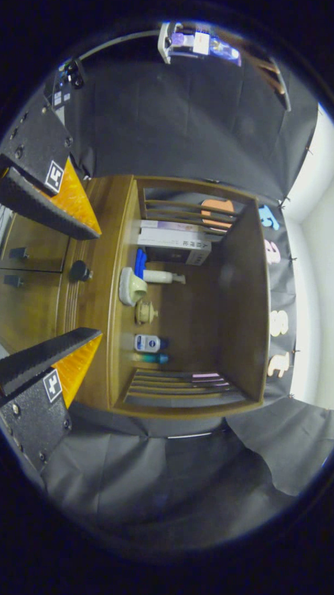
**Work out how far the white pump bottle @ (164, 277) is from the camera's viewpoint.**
Around 651 millimetres

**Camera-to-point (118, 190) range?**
Around 356 millimetres

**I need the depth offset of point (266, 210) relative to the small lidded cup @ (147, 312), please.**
Around 566 millimetres

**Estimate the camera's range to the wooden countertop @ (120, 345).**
Around 391 millimetres

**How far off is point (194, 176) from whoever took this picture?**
Around 1060 millimetres

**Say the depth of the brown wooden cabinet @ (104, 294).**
Around 324 millimetres

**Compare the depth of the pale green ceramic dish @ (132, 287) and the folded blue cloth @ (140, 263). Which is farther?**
The folded blue cloth

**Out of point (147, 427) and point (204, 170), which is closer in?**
Point (147, 427)

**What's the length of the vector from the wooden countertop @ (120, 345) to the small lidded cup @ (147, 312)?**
Around 225 millimetres

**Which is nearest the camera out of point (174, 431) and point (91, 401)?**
Point (91, 401)

